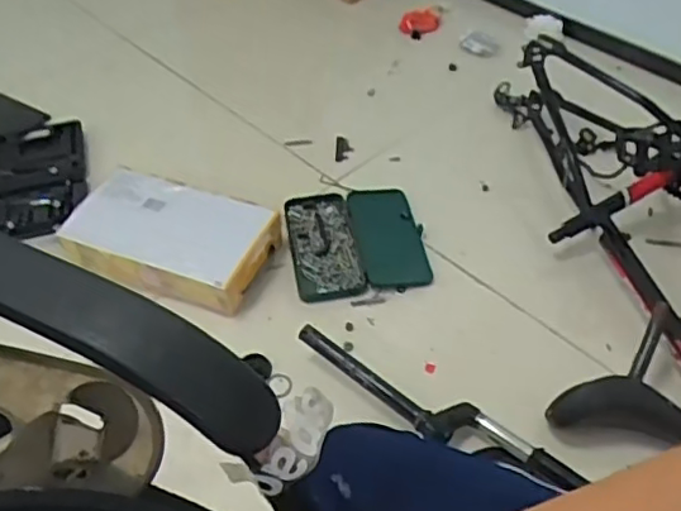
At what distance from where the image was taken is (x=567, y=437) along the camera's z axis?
103.4cm

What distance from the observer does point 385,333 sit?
3.906ft

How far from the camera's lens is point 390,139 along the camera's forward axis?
1532 millimetres

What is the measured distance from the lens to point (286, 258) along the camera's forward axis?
1.306 meters

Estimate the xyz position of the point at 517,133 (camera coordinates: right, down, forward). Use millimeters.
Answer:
(379, -262, 1520)

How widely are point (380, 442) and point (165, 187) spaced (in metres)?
0.836

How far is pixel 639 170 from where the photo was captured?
124.0cm

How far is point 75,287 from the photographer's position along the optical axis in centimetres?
40.8

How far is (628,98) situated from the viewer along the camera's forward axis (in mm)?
1337

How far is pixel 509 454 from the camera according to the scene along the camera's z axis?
101.1 cm

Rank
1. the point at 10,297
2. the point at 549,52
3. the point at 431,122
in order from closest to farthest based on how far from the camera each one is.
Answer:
the point at 10,297 → the point at 549,52 → the point at 431,122

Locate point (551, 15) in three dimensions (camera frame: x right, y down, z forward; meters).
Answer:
(0.517, -0.589, 1.736)

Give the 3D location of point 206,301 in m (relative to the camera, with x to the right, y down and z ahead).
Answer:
(-0.225, 0.078, 1.191)

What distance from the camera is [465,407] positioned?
1.046 m

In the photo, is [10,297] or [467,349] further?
[467,349]

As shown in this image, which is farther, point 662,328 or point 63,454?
point 662,328

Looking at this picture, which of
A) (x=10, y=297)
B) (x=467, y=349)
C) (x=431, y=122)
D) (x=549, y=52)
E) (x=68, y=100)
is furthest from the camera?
(x=68, y=100)

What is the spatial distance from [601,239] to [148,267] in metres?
0.786

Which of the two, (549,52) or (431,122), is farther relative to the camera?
(431,122)

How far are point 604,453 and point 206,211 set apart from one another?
757 mm

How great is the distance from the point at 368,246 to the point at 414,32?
2.457 feet

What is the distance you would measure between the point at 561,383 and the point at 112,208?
0.836 m

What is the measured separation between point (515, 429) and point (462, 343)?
0.596 ft
